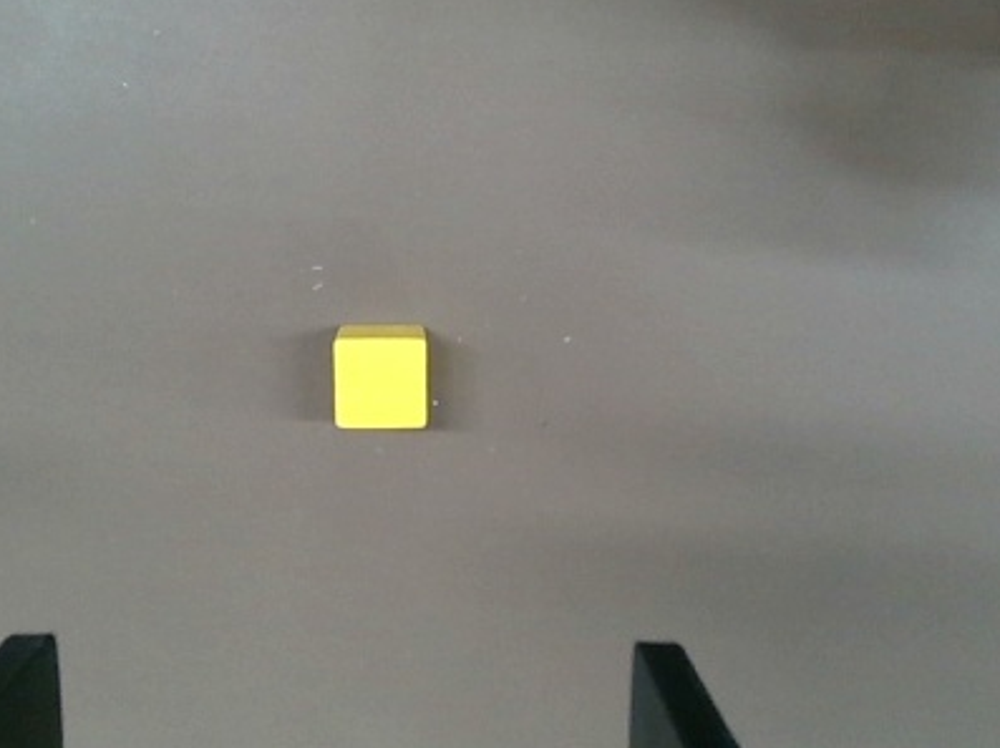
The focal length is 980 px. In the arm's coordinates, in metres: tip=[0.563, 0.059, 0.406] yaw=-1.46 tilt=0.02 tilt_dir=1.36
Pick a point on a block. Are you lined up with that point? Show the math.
Block: pixel (381, 358)
Where the gripper would land: (405, 348)
Offset right in the image ≈ -0.013 m
Offset up in the image ≈ -0.006 m
Image right, in the arm's axes = (cos(yaw), sin(yaw)) = (cos(-1.46), sin(-1.46)) = (0.111, -0.994)
Image up, in the arm's axes = (-sin(yaw), cos(yaw)) = (0.994, 0.111)
Move = offset right * image right + offset up * image up = -0.013 * (0.111, -0.994) + (-0.006) * (0.994, 0.111) = (-0.007, 0.012) m
New position = tip + move = (0.563, 0.059) + (-0.007, 0.012) = (0.556, 0.071) m
Length of the move = sqrt((-0.007)^2 + 0.012^2) = 0.014 m
Lined up (within 0.02 m)? 0.014 < 0.02, so yes
